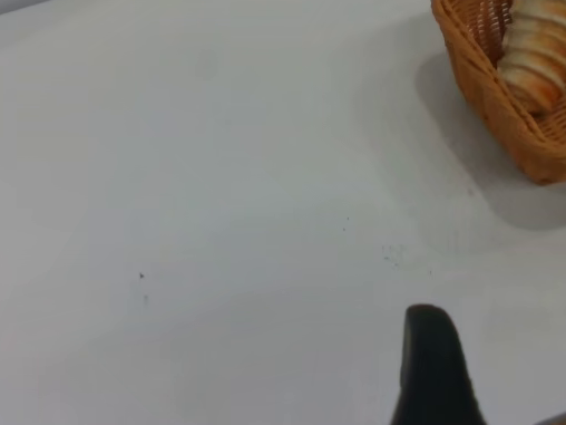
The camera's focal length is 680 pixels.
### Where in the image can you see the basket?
<469, 67>

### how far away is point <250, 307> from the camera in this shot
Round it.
21 inches.

